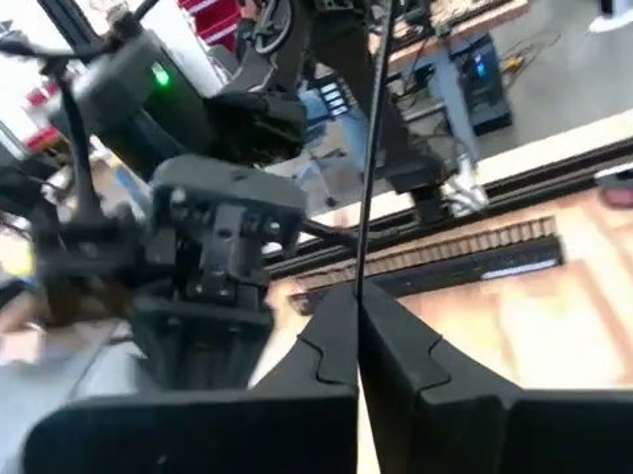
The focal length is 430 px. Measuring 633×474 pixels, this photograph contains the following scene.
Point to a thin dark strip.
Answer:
[373,142]

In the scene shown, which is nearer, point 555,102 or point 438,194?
point 438,194

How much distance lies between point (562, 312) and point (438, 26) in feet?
6.563

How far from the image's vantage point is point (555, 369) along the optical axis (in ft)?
1.464

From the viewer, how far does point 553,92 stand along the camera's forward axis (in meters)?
2.893

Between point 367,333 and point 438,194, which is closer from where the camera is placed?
point 367,333

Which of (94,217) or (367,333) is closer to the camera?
(367,333)

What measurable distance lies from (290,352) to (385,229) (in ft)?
2.341

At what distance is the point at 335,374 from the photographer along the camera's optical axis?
62 mm

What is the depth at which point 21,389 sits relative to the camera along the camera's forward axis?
6.876ft

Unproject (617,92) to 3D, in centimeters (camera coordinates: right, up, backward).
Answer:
(182.3, 87.3, -253.7)

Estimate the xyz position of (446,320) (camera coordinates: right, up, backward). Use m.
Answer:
(0.173, -0.112, -0.567)

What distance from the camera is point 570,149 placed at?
72.8cm

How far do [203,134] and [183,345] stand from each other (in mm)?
124

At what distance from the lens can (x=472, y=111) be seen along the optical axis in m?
2.753

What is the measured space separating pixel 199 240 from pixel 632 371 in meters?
0.441

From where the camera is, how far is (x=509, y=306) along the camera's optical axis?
1.768ft

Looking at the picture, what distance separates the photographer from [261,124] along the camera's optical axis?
0.917 feet
